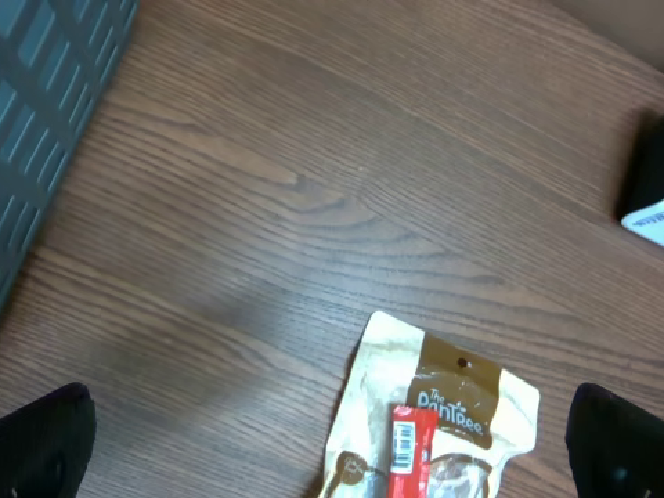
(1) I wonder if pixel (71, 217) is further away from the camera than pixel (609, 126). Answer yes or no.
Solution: no
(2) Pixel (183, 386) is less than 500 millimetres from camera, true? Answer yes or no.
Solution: yes
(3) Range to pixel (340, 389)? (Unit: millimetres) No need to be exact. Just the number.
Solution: 329
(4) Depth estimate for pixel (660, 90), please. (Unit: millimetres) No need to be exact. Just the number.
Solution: 430
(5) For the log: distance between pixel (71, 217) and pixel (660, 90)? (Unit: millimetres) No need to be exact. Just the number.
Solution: 522
